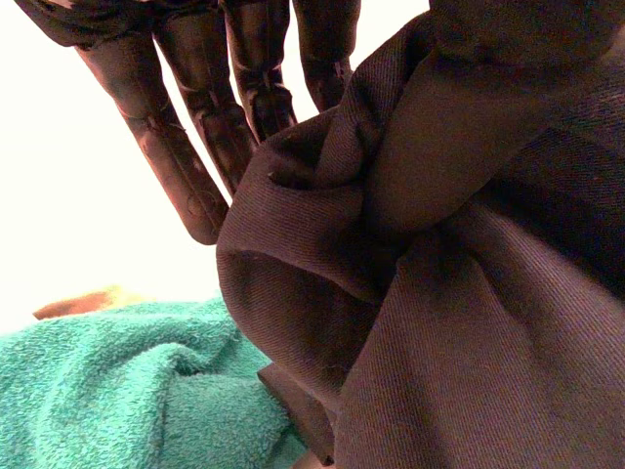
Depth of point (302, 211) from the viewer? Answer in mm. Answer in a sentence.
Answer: From the lens, point (302, 211) is about 82 millimetres away.
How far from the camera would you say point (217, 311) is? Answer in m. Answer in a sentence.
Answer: The distance between the lens and point (217, 311) is 0.306 metres.
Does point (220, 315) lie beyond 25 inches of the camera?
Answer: no
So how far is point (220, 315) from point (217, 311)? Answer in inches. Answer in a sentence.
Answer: The direct distance between point (220, 315) and point (217, 311) works out to 0.2 inches.
